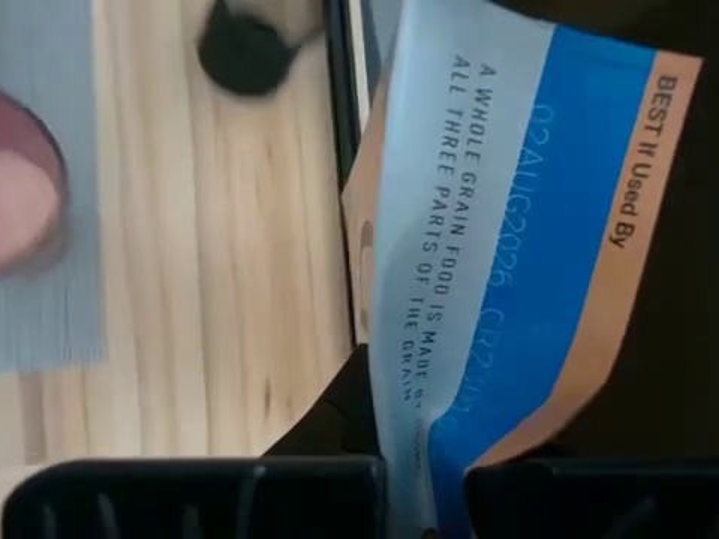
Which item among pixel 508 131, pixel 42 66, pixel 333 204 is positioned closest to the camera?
pixel 508 131

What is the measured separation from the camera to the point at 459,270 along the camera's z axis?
0.251 ft

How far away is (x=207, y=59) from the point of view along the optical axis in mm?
414

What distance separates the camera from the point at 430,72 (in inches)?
2.85

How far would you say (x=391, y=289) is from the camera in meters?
0.08

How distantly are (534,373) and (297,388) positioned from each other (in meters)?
0.37

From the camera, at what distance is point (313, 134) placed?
455 mm

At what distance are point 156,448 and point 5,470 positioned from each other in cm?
10.0

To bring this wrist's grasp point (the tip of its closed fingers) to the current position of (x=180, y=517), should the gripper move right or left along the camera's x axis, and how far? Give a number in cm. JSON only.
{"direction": "left", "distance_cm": 2.0}

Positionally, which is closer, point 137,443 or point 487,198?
point 487,198

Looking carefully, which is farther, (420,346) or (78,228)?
(78,228)

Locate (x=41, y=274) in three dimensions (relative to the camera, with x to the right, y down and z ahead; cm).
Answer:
(-23.5, 0.4, 34.9)

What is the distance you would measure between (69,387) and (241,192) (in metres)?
0.20

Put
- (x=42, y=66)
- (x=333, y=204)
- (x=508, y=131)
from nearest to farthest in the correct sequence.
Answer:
(x=508, y=131) < (x=42, y=66) < (x=333, y=204)

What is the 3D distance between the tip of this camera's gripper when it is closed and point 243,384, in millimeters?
328

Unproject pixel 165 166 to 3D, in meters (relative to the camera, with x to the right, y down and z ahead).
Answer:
(-0.159, -0.084, 0.394)

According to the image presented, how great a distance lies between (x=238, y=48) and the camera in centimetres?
41.8

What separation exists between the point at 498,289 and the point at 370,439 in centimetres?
3.1

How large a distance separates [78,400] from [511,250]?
376 millimetres

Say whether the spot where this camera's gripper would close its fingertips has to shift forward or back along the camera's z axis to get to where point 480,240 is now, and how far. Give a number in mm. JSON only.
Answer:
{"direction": "back", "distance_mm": 33}

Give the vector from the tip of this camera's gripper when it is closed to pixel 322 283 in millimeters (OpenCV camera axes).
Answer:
(-41, -6, 339)

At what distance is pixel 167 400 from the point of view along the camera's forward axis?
38.1cm

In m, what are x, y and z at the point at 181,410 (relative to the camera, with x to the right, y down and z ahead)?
(-0.144, 0.114, 0.386)

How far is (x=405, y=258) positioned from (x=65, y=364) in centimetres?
36.4

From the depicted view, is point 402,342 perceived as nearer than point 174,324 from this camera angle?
Yes

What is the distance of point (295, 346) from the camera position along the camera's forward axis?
433 millimetres

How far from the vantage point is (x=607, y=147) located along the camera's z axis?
0.08 meters
